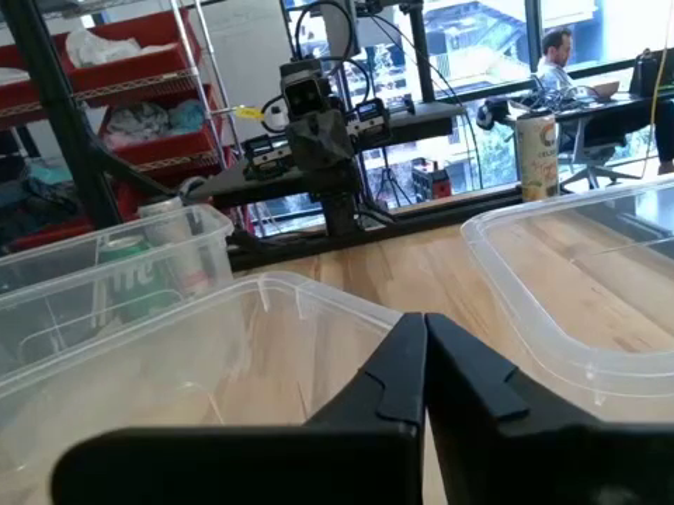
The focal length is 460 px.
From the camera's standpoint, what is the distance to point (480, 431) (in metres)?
0.061

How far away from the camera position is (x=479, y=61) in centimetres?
352.2

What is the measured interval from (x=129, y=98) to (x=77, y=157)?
1.907 meters

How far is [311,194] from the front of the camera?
2.466 feet

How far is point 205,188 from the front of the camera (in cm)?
132.3

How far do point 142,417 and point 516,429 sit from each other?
1.486 feet

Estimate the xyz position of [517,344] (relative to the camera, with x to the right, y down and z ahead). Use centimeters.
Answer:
(16.4, 8.4, 39.8)

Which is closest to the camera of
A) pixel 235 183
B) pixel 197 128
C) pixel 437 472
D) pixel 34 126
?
pixel 437 472

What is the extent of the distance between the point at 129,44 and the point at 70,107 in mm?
2044

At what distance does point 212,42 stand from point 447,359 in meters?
3.177

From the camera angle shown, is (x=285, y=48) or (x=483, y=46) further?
(x=483, y=46)

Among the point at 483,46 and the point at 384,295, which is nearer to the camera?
the point at 384,295

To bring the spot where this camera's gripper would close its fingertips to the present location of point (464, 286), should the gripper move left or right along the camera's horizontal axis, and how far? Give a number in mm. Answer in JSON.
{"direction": "right", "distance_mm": 130}

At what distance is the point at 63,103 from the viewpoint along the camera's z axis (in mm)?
690

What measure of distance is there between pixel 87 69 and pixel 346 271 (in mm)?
2175

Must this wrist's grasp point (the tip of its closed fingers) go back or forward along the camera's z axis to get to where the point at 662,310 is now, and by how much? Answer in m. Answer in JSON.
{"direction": "forward", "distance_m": 0.281}

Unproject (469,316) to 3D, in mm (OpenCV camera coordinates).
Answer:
(139, 67, 464)

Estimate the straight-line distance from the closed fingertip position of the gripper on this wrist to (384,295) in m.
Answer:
0.459

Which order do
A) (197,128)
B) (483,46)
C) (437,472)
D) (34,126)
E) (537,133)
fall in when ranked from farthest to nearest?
1. (483,46)
2. (34,126)
3. (197,128)
4. (537,133)
5. (437,472)

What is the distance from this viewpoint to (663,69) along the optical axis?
223.2 centimetres

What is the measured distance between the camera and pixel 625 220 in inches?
22.90

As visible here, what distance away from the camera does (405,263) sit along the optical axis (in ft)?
2.126

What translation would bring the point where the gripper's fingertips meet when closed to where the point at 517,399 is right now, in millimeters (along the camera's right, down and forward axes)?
(4, 2, -45)

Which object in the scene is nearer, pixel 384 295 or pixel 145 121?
pixel 384 295

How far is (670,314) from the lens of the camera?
1.250ft

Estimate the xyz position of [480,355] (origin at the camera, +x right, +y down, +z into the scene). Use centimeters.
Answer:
(2.5, 1.8, 7.8)

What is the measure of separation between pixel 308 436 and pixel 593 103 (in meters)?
2.819
